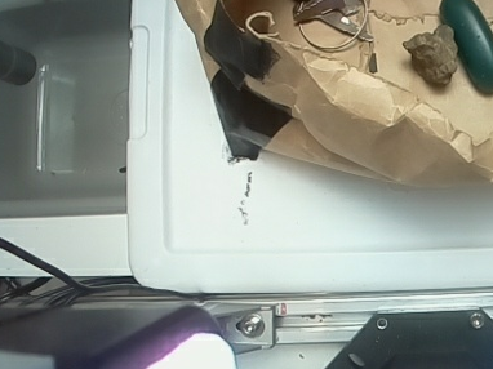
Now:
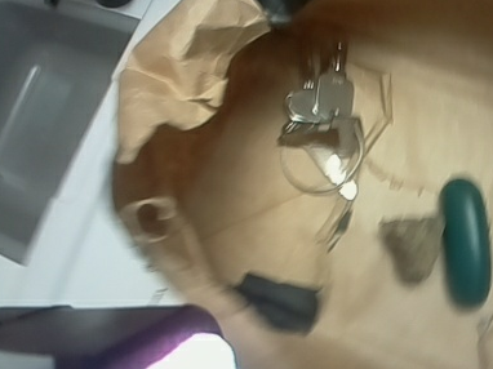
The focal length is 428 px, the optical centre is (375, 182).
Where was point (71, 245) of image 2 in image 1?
[159, 172]
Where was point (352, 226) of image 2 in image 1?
[380, 63]
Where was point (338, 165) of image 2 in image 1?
[350, 22]
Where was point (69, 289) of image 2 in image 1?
[172, 207]
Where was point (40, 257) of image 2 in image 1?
[137, 192]
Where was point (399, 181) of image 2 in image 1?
[403, 16]
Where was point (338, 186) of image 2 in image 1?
[357, 36]
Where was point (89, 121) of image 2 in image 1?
[127, 72]
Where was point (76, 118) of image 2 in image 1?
[114, 74]
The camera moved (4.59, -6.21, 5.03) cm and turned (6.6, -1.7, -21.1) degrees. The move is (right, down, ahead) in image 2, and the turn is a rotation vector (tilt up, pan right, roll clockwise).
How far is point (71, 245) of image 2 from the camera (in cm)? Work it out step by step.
In image 1: (159, 172)
Lens distortion: too large to triangulate
Estimated depth ≈ 23.8 cm
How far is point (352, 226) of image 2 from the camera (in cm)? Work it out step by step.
In image 1: (380, 63)
Lens distortion: small
Without the rotation = (380, 63) rotated by (-6.6, 1.7, 21.1) degrees = (425, 125)
Shift in y = 125 − 226 = -101 px
Pixels from centre = 125 − 182 = -57 px
Depth = (focal length × move down − pixels from centre × move ahead) / shift = (428 × (-6.21) − (-57) × 5.03) / (-101) = (-2657.88 − (-286.71)) / (-101) = -2371.17 / (-101) = 23.5 cm
